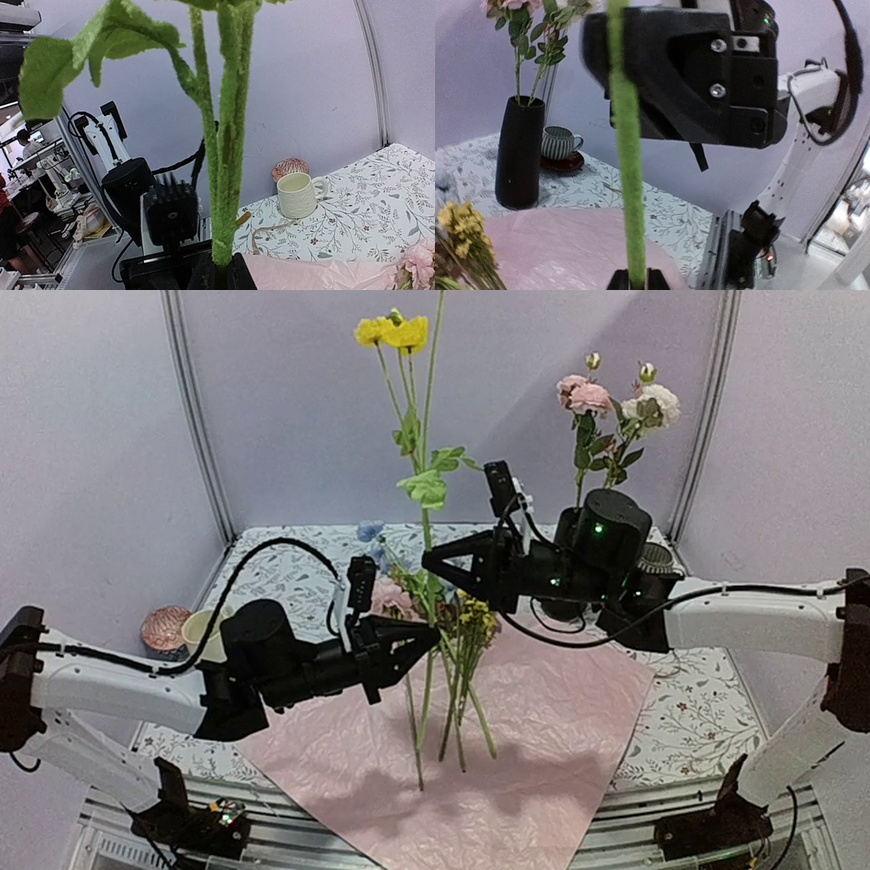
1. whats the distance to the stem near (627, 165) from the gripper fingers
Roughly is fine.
5 cm
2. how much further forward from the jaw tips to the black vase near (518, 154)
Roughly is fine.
30 cm
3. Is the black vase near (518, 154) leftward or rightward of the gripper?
left
